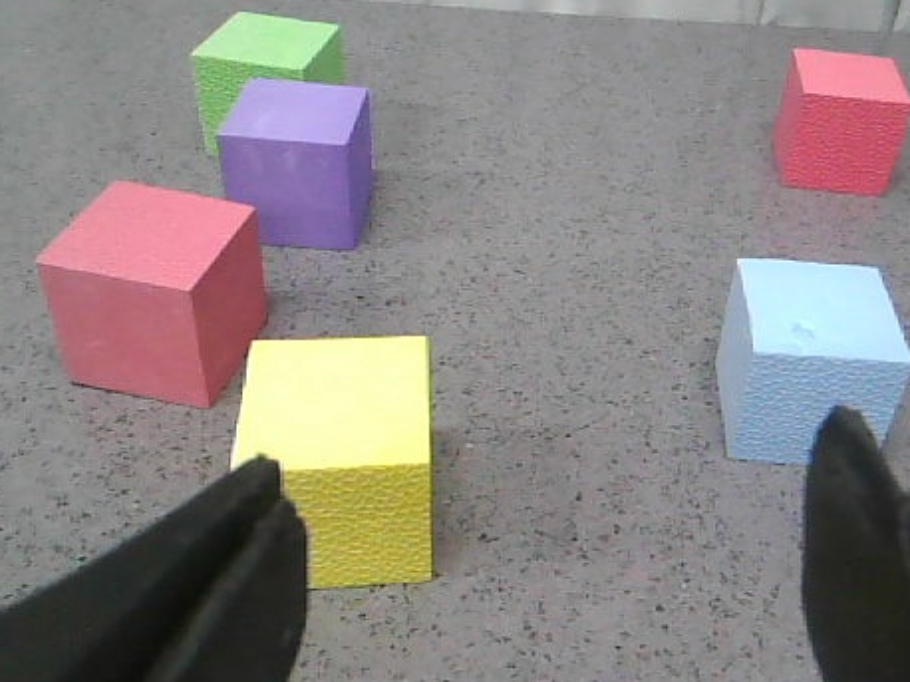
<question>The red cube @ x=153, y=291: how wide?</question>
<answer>90 mm</answer>
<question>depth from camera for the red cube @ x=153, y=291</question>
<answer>360 mm</answer>
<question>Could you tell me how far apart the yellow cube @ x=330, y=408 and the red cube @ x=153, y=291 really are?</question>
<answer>95 mm</answer>
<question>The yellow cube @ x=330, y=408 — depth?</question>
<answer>317 mm</answer>
